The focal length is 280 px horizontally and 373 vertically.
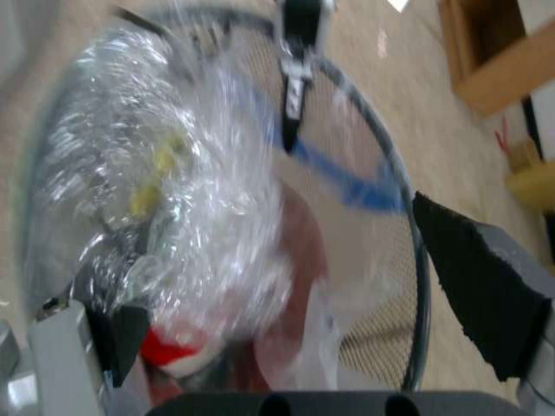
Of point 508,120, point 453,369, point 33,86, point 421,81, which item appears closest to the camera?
point 33,86

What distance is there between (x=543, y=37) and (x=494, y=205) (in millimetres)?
505

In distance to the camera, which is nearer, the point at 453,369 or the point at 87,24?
the point at 87,24

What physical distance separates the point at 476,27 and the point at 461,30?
18.1 centimetres

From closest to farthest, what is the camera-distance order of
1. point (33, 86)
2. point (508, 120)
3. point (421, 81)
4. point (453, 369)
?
point (33, 86) → point (453, 369) → point (421, 81) → point (508, 120)

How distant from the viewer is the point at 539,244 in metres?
1.441

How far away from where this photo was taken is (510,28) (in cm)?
127.2

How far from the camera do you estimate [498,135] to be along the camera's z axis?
1.451 meters

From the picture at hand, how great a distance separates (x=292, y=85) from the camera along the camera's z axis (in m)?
0.230

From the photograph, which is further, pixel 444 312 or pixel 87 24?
pixel 444 312

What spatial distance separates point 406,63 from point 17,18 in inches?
43.80

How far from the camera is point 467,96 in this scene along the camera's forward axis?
4.191 feet

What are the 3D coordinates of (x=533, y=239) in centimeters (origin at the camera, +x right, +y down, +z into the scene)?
(130.2, 11.1, 140.6)

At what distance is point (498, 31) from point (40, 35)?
1.714m

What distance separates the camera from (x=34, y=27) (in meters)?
0.428

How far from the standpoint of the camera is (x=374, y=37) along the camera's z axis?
0.981 metres

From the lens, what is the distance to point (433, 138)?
1050mm

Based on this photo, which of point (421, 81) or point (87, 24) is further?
point (421, 81)

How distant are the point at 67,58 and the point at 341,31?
730 millimetres

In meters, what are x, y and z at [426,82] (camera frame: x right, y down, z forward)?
(0.607, -0.384, 1.123)

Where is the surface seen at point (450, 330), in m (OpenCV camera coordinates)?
(0.532, 0.276, 0.853)

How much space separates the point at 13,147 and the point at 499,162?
1.771 meters

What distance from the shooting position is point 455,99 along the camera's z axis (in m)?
1.244
